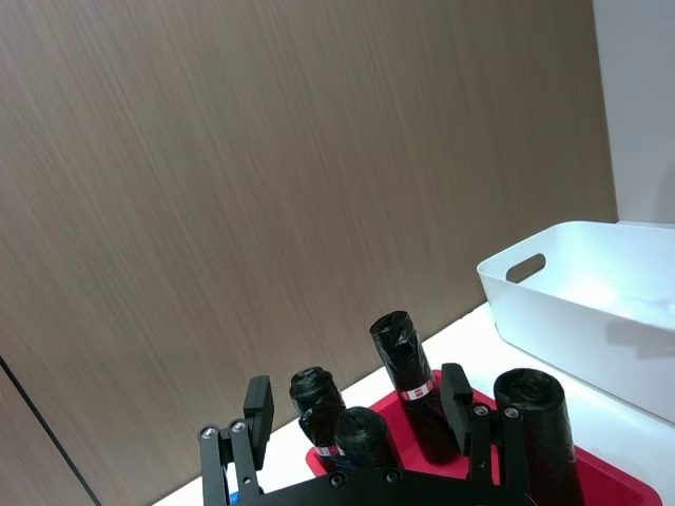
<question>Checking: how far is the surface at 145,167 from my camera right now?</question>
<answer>About 46.6 centimeters</answer>
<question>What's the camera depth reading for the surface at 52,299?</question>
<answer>About 44.2 centimeters</answer>
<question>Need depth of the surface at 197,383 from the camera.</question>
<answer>About 52.0 centimeters</answer>
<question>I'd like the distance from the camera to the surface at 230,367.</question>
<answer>About 53.6 centimeters</answer>
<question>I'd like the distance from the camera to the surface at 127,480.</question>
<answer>About 49.7 centimeters</answer>
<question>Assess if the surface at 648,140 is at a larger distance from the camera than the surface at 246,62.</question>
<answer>Yes</answer>
